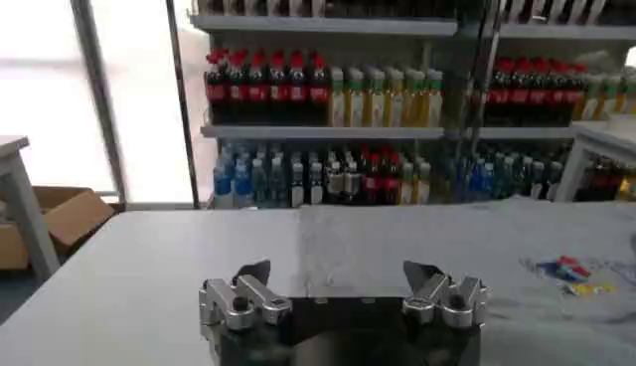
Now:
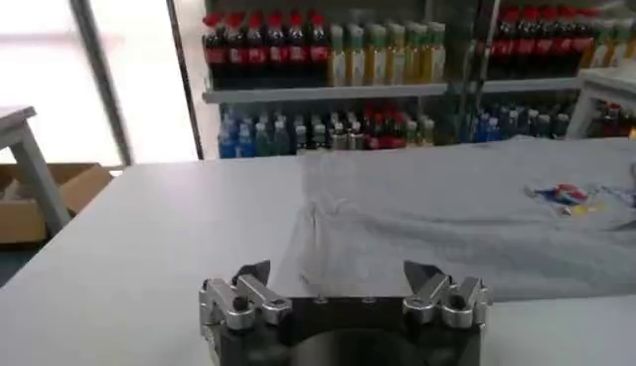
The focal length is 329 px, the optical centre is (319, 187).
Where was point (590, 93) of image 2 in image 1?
[583, 146]
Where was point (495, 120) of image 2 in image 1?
[490, 166]
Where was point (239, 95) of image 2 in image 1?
[238, 131]
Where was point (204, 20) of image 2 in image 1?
[207, 57]
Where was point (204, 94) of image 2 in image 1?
[202, 128]
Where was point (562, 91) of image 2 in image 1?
[556, 140]
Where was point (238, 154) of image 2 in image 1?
[233, 189]
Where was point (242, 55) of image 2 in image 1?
[243, 92]
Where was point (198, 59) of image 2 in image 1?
[198, 93]
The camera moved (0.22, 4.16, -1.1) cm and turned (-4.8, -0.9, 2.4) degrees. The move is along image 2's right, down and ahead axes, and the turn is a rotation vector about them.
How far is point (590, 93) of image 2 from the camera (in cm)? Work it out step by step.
Match in image 1: (583, 146)
Lens distortion: small
Without the rotation = (583, 146) rotated by (4.8, 0.9, -2.4) degrees = (593, 105)
Parallax in y = 105 − 93 = 12 px
Pixels from centre = 105 − 187 = -82 px
Depth = (focal length × move down − pixels from centre × move ahead) / parallax = (329 × 4.16 − (-82) × (-1.1)) / 12 = (1368.64 − 90.2) / 12 = 1278.44 / 12 = 106.5 cm
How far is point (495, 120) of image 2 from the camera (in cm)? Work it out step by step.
Match in image 1: (490, 166)
Lens distortion: small
Without the rotation = (490, 166) rotated by (4.8, 0.9, -2.4) degrees = (497, 130)
Parallax in y = 130 − 120 = 10 px
Pixels from centre = 130 − 187 = -57 px
Depth = (focal length × move down − pixels from centre × move ahead) / parallax = (329 × 4.16 − (-57) × (-1.1)) / 10 = (1368.64 − 62.7) / 10 = 1305.94 / 10 = 130.6 cm
